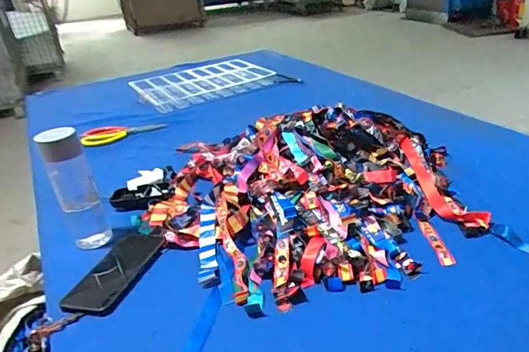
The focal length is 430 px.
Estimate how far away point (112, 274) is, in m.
0.639
